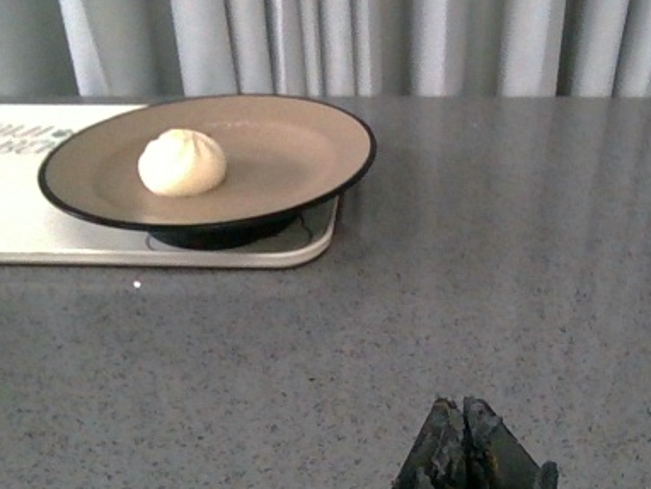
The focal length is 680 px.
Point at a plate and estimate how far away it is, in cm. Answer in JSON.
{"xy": [290, 154], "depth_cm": 51.9}
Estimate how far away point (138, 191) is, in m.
0.459
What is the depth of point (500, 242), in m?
0.466
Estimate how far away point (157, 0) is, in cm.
70.2
